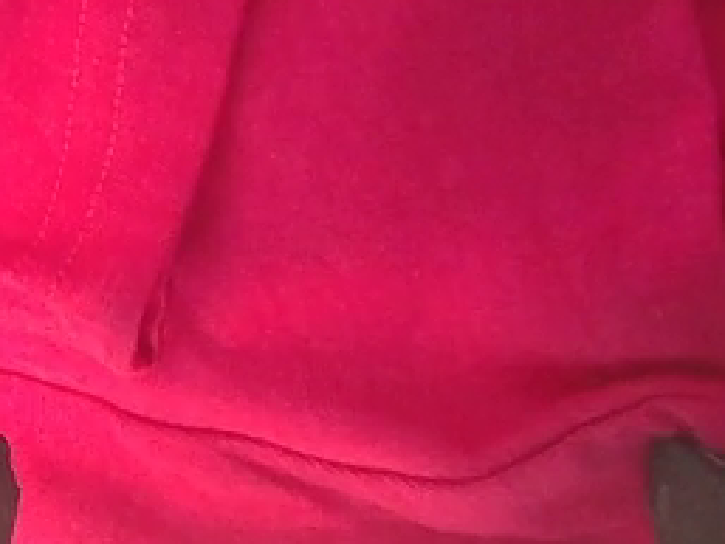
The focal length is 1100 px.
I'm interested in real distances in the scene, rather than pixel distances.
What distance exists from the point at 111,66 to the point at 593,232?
0.072 meters

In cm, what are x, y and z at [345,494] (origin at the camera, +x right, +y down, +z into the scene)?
(-0.3, 3.4, 16.6)

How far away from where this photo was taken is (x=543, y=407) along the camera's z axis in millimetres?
147

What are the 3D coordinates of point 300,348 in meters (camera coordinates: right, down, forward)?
(-0.009, 0.011, 0.162)

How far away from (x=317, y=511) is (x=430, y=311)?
0.130 feet

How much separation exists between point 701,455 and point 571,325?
23mm

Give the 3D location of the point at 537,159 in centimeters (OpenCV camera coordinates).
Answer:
(2.2, -1.4, 14.2)

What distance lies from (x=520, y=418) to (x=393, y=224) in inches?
1.25

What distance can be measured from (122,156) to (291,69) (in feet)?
0.095

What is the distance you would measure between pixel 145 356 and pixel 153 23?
0.049 meters

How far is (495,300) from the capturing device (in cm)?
14.9

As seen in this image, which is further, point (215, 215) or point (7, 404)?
point (7, 404)

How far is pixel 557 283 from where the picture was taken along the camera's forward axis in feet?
0.471

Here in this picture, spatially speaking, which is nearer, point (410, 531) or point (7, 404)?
point (410, 531)

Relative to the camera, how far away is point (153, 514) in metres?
0.183

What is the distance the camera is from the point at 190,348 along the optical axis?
0.549ft

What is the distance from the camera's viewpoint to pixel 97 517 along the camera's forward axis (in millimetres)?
187

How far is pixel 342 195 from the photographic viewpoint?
0.506 feet

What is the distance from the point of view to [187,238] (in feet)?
0.540

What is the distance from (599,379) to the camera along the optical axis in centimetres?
14.4
